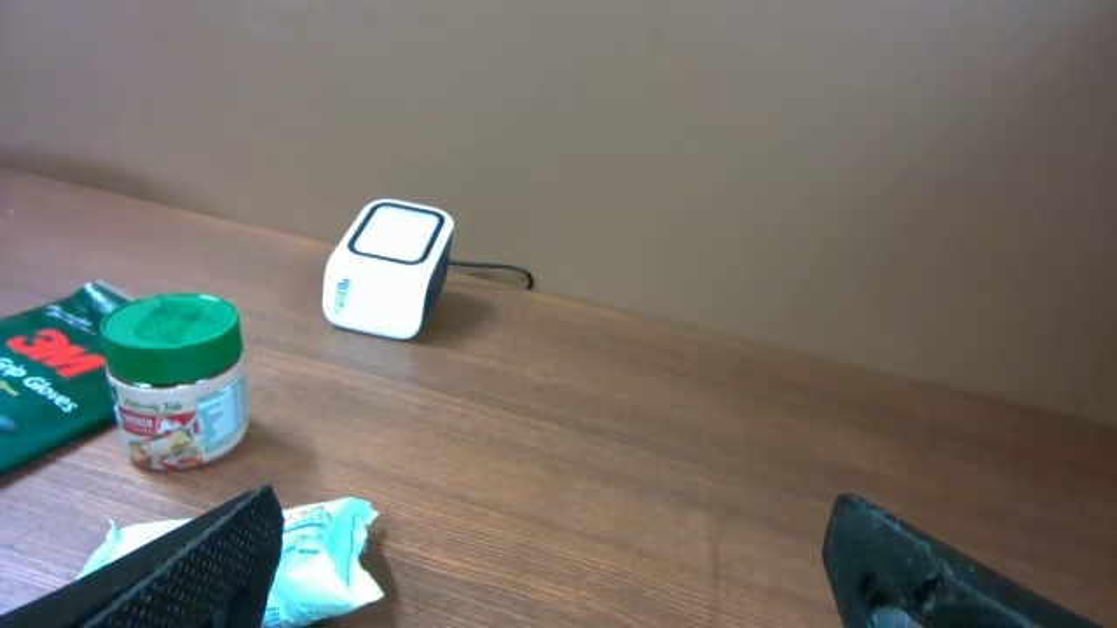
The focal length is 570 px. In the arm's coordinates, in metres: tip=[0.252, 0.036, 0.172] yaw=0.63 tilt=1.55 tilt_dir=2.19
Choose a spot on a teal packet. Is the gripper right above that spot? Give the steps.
Teal packet: pixel (56, 402)
Where the gripper would land: below the picture
Error right in the picture ≈ -0.270 m
Error up in the picture ≈ 0.207 m
Picture right, in the arm's axes = (cos(yaw), sin(yaw)) = (cos(0.63), sin(0.63)) = (0.808, 0.589)
Picture up, in the arm's axes = (-sin(yaw), cos(yaw)) = (-0.589, 0.808)
Move = error right * picture right + error up * picture up = -0.270 * (0.808, 0.589) + 0.207 * (-0.589, 0.808) = (-0.340, 0.008) m
Goal = tip + move = (0.252, 0.036) + (-0.340, 0.008) = (-0.088, 0.044) m
Distance to move = sqrt((-0.340)^2 + 0.008^2) = 0.340 m
Lined up (within 0.02 m)? 0.340 >= 0.02, so no
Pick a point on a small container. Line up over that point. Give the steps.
Small container: pixel (171, 346)
Where the gripper would land: below the picture
Error right in the picture ≈ -0.183 m
Error up in the picture ≈ 0.185 m
Picture right, in the arm's axes = (cos(yaw), sin(yaw)) = (cos(0.63), sin(0.63)) = (0.808, 0.589)
Picture up, in the arm's axes = (-sin(yaw), cos(yaw)) = (-0.589, 0.808)
Move = error right * picture right + error up * picture up = -0.183 * (0.808, 0.589) + 0.185 * (-0.589, 0.808) = (-0.257, 0.042) m
Goal = tip + move = (0.252, 0.036) + (-0.257, 0.042) = (-0.005, 0.078) m
Distance to move = sqrt((-0.257)^2 + 0.042^2) = 0.260 m
Lined up already (within 0.02 m)? 0.260 >= 0.02, so no
